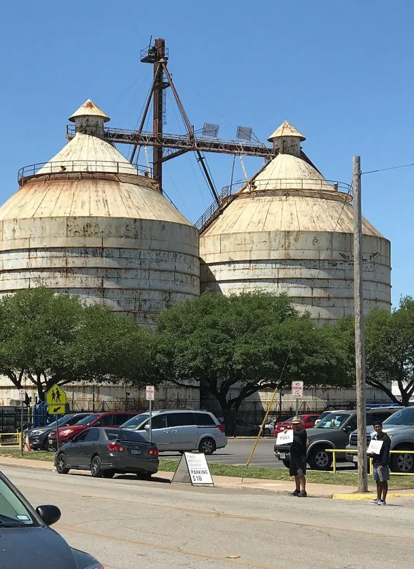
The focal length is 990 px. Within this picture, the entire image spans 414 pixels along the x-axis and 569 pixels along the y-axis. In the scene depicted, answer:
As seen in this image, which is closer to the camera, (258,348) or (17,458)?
(17,458)

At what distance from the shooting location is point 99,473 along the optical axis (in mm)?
29509

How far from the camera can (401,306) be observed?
74.8 meters

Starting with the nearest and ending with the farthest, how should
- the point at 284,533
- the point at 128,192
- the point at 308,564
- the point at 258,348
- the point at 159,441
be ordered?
1. the point at 308,564
2. the point at 284,533
3. the point at 159,441
4. the point at 258,348
5. the point at 128,192

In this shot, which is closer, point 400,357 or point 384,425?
point 384,425

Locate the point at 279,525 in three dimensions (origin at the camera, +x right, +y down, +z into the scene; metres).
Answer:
(1.22, 4.05, 16.62)

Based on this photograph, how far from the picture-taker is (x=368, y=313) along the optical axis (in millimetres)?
78954

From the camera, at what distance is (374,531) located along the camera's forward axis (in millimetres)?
15967

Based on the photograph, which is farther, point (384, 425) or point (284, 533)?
point (384, 425)

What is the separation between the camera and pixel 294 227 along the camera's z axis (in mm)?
79700

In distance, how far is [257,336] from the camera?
64502mm

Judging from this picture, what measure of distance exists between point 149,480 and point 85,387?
4085cm

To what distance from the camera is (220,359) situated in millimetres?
63457

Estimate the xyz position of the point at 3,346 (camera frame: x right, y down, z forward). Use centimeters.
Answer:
(-1232, 374, 5973)

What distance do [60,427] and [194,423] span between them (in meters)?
6.31

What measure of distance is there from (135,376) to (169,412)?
27.7 metres

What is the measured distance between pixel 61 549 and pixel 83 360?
52.0 m

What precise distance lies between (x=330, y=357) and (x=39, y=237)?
22.9 m

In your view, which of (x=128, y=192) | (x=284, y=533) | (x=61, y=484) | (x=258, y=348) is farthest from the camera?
(x=128, y=192)

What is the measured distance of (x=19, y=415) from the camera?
5834 centimetres

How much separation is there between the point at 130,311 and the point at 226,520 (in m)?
55.4

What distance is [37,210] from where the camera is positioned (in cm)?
7328

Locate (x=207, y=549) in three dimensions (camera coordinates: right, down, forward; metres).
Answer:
(0.00, 3.57, 13.32)
